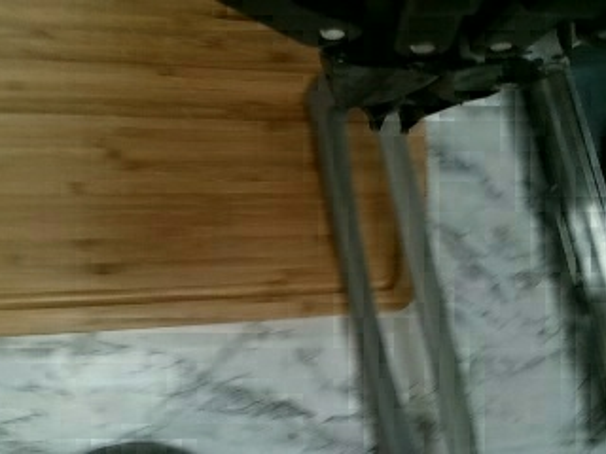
Tell me how far into the scene the point at (481, 214) sits, measured from the camera. (in centimeters) Digits only.
45.9
whats closer to the camera the point at (451, 413) or the point at (241, 44)
point at (451, 413)
Camera distance of the point at (336, 409)? (in centimeters) Digits only.
39.5
If I'm looking through this camera, how far away is the point at (211, 42)? (in centimeters) Digits only.
40.1
